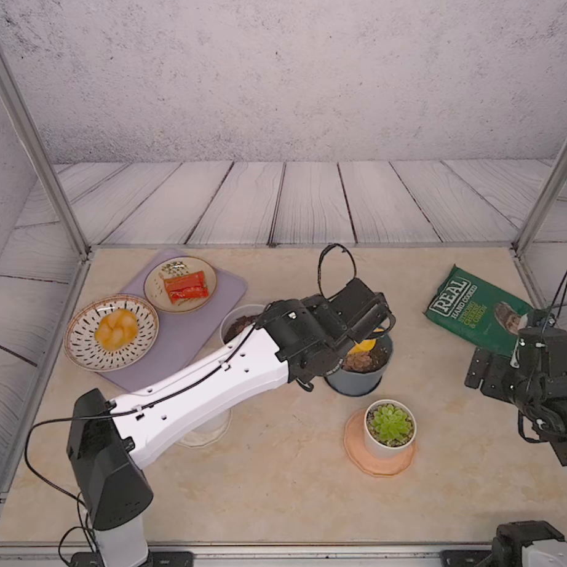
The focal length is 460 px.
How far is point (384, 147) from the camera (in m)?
1.052
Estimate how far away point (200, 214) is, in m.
1.196
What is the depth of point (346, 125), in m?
1.011
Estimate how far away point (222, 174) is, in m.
1.096
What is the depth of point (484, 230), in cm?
124.1
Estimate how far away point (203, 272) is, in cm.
116.8
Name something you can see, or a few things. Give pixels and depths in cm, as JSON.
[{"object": "green chips bag", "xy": [481, 313], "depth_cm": 105.1}, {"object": "yellow dumplings", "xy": [115, 329], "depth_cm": 102.1}, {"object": "left frame post", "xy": [67, 214], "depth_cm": 116.4}, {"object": "small white pot green succulent", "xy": [390, 424], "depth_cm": 79.9}, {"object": "white black striped plate", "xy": [83, 348], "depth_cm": 102.0}, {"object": "beige plate with leaf pattern", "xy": [158, 297], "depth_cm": 111.7}]
